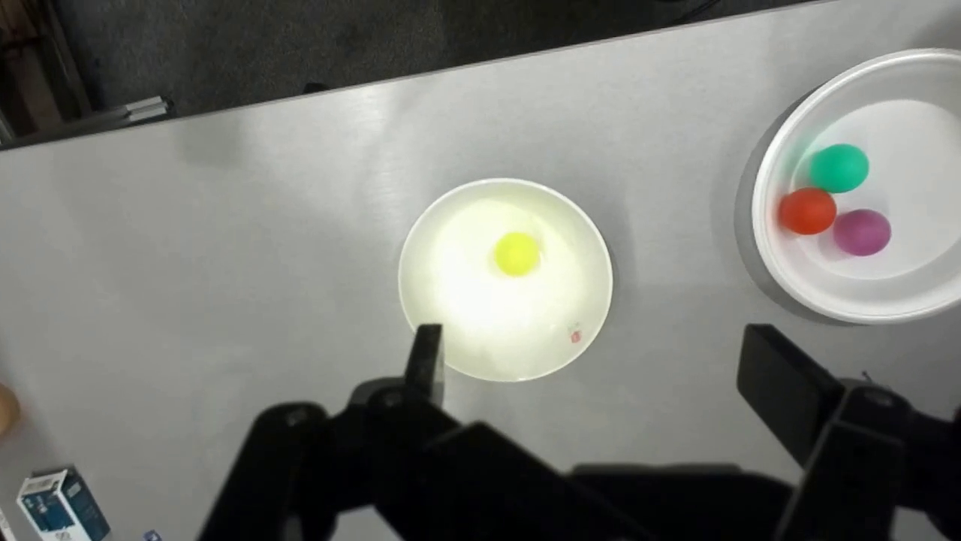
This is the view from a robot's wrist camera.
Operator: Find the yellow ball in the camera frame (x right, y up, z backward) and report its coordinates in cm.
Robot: (3.0, 1.6, -48.4)
